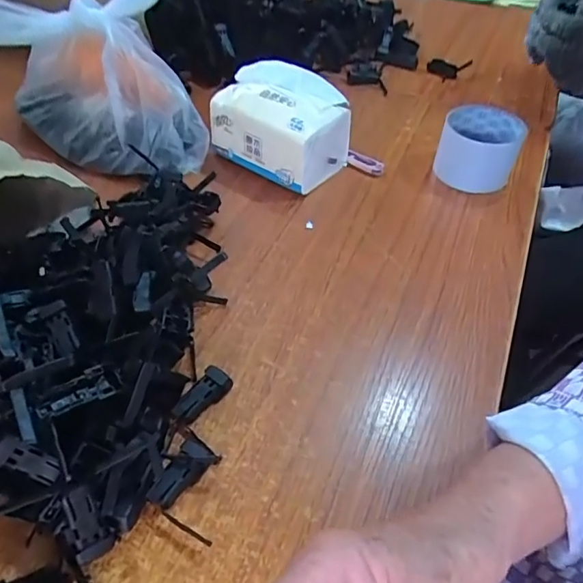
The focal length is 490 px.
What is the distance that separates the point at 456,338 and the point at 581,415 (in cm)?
14.9

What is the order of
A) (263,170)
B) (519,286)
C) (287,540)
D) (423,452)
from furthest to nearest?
(263,170), (519,286), (423,452), (287,540)

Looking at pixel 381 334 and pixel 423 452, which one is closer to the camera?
pixel 423 452

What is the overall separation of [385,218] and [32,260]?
1.109 ft

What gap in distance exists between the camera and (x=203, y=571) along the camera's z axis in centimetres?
28.9

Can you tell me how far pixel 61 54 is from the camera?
0.526 metres

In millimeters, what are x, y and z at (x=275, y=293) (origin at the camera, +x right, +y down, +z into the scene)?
(-14, 2, 439)

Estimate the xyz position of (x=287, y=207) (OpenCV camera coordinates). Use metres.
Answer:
(-0.005, -0.088, 0.517)

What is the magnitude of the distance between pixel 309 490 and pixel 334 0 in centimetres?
74.2

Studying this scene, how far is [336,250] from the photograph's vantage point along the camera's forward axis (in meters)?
0.474

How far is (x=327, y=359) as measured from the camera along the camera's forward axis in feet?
1.288

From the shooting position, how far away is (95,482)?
0.264 meters

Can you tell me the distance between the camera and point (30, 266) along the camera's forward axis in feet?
1.351

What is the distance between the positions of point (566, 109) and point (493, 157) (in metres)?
0.393

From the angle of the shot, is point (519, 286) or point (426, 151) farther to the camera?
point (426, 151)

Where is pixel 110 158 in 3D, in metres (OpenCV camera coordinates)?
(-0.195, -0.143, 0.532)

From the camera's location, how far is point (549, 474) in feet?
0.813

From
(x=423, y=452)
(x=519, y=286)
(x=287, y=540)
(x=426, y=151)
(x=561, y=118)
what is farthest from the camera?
(x=561, y=118)

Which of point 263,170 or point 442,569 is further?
point 263,170

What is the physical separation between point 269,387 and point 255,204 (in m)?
0.220

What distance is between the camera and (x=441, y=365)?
39.6cm

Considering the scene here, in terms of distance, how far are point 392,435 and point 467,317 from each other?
0.459 feet

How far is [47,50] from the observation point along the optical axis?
1.731 ft
